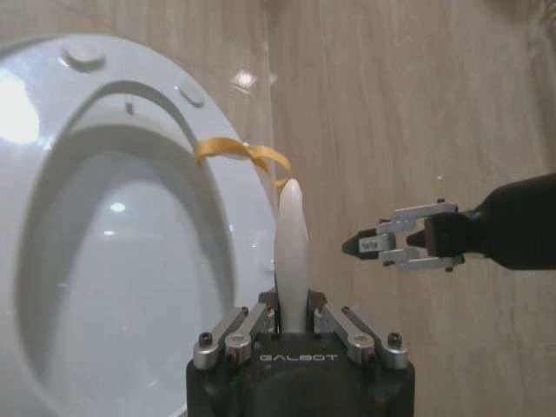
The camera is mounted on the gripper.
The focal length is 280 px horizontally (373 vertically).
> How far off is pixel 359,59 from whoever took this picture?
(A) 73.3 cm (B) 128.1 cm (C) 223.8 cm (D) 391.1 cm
A
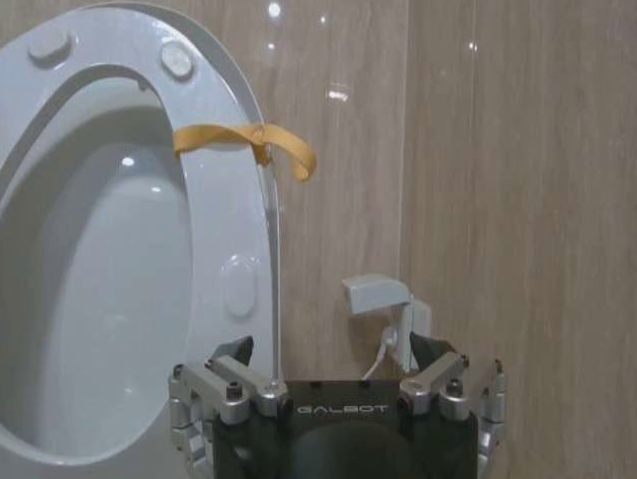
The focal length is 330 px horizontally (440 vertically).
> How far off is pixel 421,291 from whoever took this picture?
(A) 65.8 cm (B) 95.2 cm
A
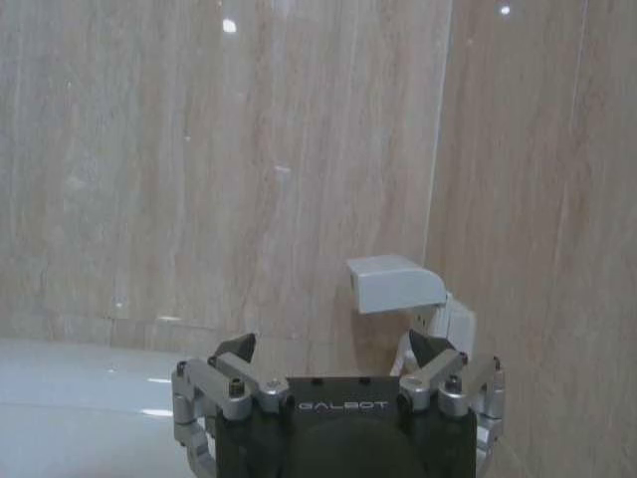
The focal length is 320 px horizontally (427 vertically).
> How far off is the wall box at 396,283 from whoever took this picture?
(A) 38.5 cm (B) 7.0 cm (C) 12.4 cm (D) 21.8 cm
A
